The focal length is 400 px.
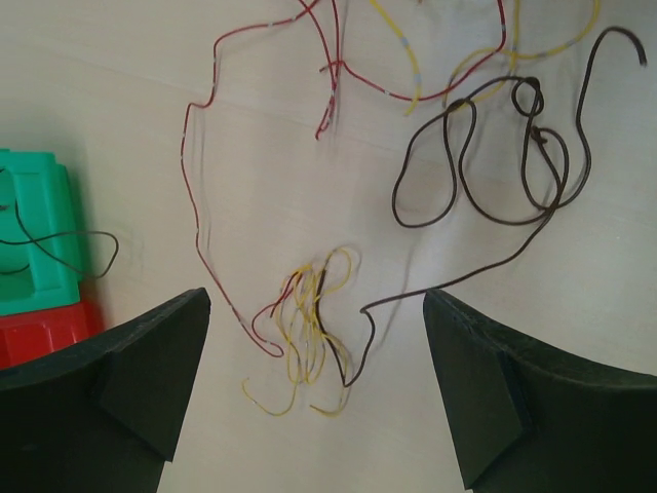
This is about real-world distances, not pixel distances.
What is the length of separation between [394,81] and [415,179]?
0.053 metres

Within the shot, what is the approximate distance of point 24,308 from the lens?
0.306 m

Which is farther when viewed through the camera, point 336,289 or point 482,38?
point 336,289

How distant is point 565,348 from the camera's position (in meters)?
0.211

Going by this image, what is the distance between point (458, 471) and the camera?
0.829ft

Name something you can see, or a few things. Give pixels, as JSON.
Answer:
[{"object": "long red strand", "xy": [184, 164]}]

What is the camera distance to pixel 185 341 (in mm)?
126

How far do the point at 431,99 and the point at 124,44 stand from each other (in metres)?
0.222

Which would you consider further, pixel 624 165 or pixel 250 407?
pixel 250 407

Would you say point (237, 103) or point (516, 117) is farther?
point (237, 103)

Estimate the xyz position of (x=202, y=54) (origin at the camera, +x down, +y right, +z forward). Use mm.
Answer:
(-128, -83, 258)

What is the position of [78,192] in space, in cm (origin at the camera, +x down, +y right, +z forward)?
(-5.0, -21.3, 33.5)

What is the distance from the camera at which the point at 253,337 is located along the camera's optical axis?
0.967 feet

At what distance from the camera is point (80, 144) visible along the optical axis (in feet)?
1.056

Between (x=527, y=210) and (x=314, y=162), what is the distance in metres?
0.122

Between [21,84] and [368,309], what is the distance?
344 mm

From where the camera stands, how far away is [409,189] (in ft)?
0.738

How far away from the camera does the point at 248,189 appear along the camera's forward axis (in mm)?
267
